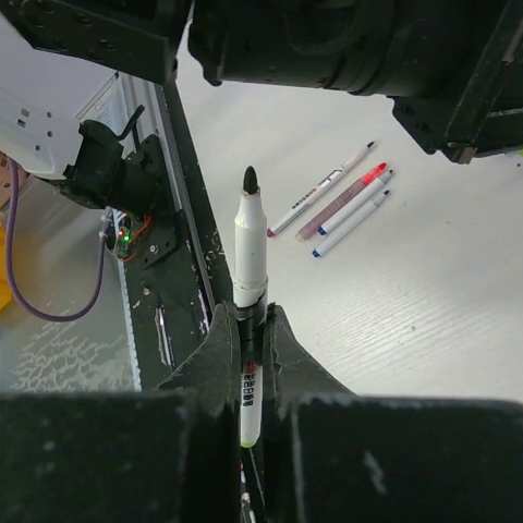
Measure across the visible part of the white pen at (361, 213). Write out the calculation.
Actual span ≈ 8.7 cm
Endpoints: (313, 256), (388, 190)
Apparent span = √((388 − 313)² + (256 − 190)²) = 100 px
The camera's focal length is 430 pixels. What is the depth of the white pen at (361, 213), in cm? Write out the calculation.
Depth = focal length × actual span ÷ apparent span = 430 × 8.7 ÷ 100 = 37.4 cm
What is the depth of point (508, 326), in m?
0.29
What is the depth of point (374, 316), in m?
0.35
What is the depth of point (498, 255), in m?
0.31
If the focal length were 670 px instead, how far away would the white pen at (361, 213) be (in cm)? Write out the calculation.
Depth = focal length × actual span ÷ apparent span = 670 × 8.7 ÷ 100 = 58.3 cm
